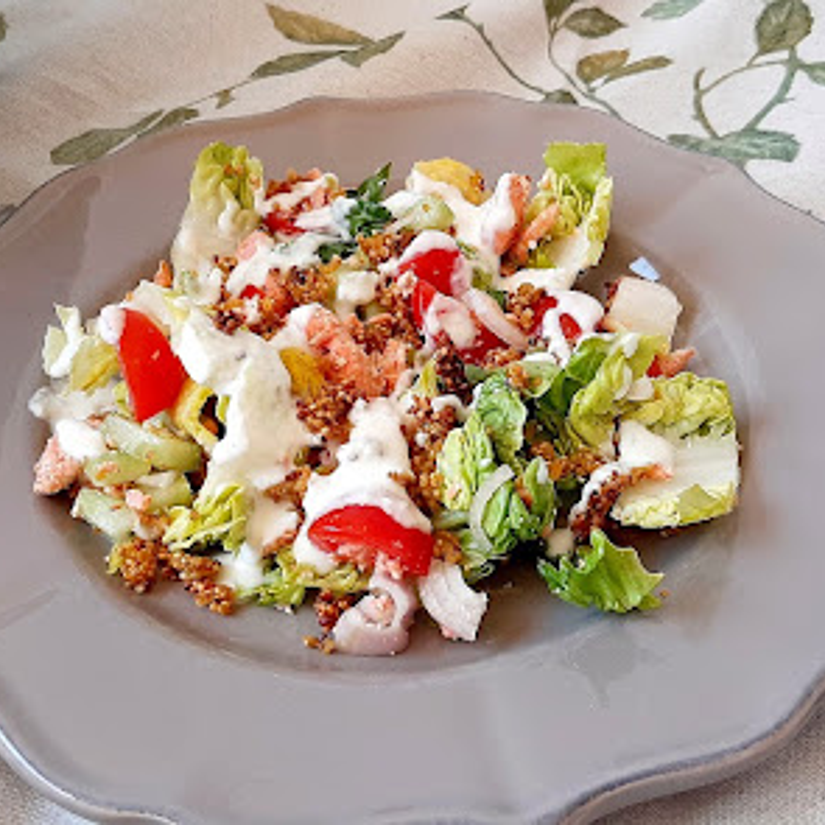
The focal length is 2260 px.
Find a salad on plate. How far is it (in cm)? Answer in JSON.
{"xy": [387, 401], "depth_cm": 58.2}
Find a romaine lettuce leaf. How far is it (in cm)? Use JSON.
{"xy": [219, 208], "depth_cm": 63.9}
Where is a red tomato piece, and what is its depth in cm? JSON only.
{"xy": [373, 538], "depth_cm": 54.4}
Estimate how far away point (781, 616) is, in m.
0.54
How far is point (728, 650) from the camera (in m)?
0.53
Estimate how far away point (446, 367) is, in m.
0.59
